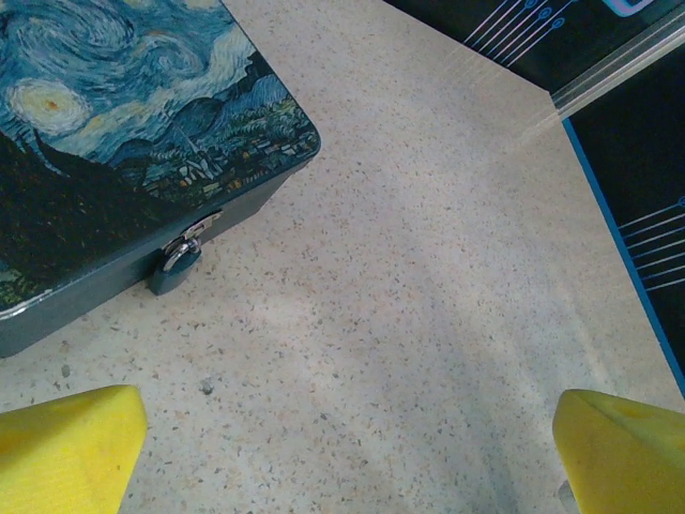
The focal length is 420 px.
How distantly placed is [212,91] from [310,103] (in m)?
0.168

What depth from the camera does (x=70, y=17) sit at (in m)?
0.167

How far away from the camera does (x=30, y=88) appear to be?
148 mm

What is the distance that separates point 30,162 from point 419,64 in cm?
45.0

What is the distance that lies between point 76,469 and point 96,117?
0.134 meters

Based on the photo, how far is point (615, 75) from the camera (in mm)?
695

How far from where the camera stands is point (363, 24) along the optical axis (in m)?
0.456

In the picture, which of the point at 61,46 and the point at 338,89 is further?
the point at 338,89

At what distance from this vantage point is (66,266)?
13.4cm

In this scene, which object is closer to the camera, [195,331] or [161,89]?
[161,89]

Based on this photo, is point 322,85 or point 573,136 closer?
point 322,85

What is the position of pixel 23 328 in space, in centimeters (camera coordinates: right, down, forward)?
(-11.4, 2.6, 14.8)

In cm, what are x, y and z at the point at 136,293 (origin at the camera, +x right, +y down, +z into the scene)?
(-10.6, 1.9, 21.4)

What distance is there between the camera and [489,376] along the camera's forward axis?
0.349 meters

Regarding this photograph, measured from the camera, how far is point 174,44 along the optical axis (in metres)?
0.194

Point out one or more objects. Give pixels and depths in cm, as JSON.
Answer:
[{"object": "small dark padlock", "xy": [171, 270], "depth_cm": 20.2}, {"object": "tin", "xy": [107, 129], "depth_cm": 15.9}]

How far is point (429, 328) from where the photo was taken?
32.9 cm

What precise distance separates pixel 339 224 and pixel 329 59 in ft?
0.588
